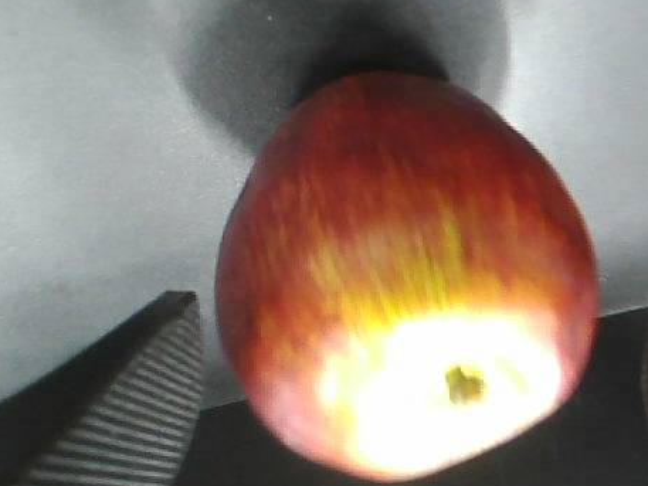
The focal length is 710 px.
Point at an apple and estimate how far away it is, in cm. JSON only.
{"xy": [406, 271], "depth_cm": 11.0}
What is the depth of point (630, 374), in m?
0.240
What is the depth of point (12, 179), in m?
0.169
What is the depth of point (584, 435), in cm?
22.8
